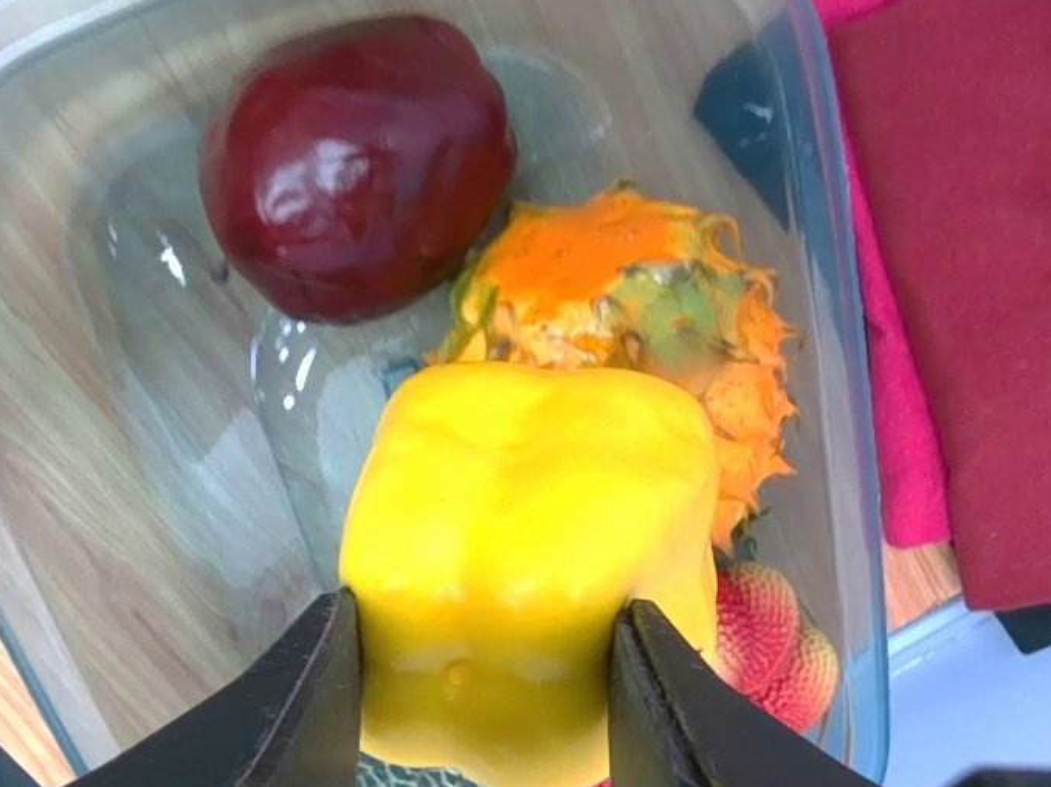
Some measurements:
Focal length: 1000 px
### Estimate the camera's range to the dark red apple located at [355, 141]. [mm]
247 mm or so.

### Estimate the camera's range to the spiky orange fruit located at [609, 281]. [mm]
247 mm or so.

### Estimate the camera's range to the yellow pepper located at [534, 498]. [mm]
146 mm or so.

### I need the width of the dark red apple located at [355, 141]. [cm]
Looks like 8.2 cm.

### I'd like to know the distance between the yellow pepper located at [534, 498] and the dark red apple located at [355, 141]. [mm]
Close to 141 mm.

